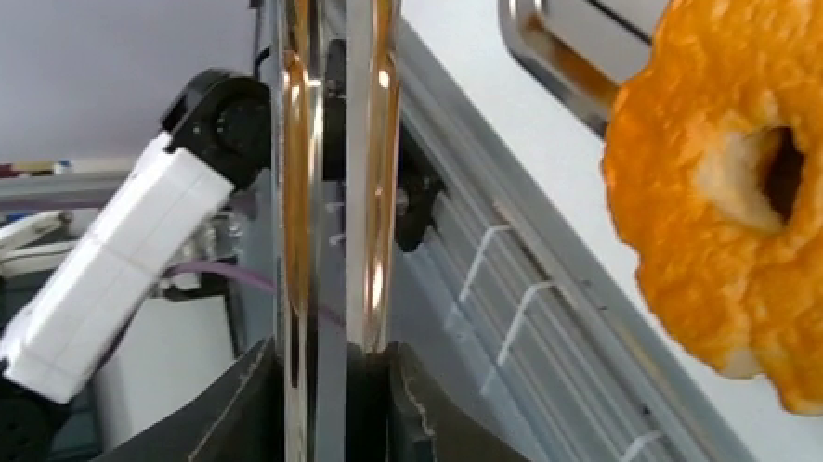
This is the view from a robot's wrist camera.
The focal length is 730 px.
> Of the gripper's right or left sides in the wrist camera view, which one lacks the doughnut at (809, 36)?
left
> Suppose the doughnut stays put and the gripper edges right from the camera's view. Does the gap between them shrink?
yes
